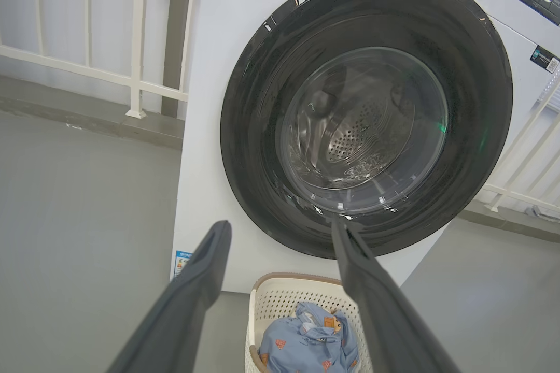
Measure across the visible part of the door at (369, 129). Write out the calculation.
Real span ≈ 46.0 cm
Opposite edges: (220, 129), (507, 129)
Span in pixels = 507 − 220 = 287 px
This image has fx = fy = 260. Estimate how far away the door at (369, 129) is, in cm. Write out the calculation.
Distance = focal length × real span / span in pixels = 260 × 46.0 / 287 = 41.7 cm
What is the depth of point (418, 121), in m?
0.461
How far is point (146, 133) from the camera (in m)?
1.085
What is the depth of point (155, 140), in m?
1.108
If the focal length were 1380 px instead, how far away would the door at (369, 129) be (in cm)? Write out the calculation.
Distance = focal length × real span / span in pixels = 1380 × 46.0 / 287 = 221.2 cm
